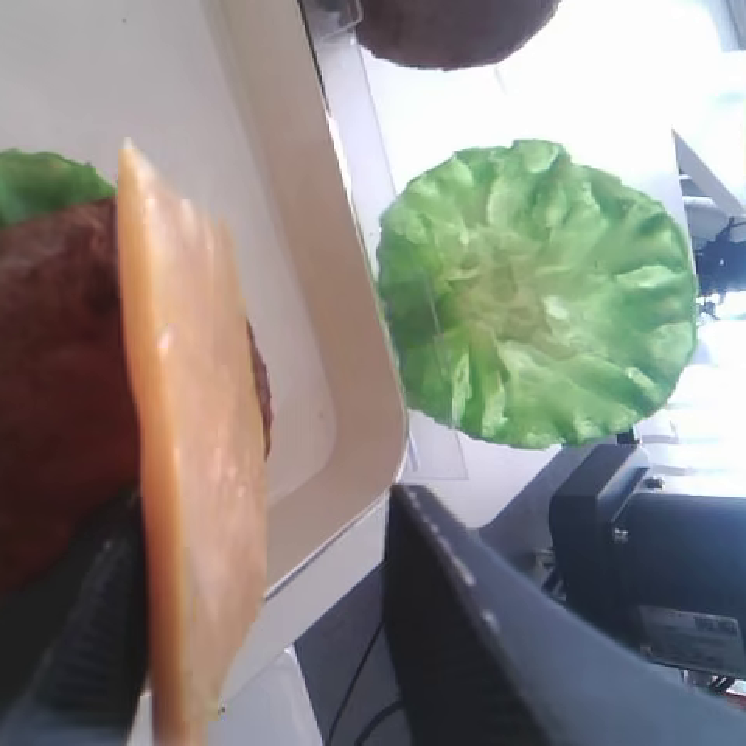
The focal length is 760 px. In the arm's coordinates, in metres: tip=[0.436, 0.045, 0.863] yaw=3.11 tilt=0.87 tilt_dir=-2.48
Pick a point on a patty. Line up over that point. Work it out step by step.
Patty: pixel (5, 451)
Going straight down, the gripper lands at: (17, 490)
Error right in the image: about -0.024 m
Error up in the image: about 0.010 m
Image right, in the arm's axes = (cos(yaw), sin(yaw)) = (cos(3.11), sin(3.11)) = (-1.000, 0.032)
Image up, in the arm's axes = (-sin(yaw), cos(yaw)) = (-0.032, -1.000)
Move = error right * image right + error up * image up = -0.024 * (-1.000, 0.032) + 0.010 * (-0.032, -1.000) = (0.024, -0.011) m
Target = tip + move = (0.436, 0.045) + (0.024, -0.011) = (0.460, 0.034) m
Length of the move = sqrt(0.024^2 + (-0.011)^2) = 0.026 m
Lined up already (within 0.02 m)? 0.026 >= 0.02, so no
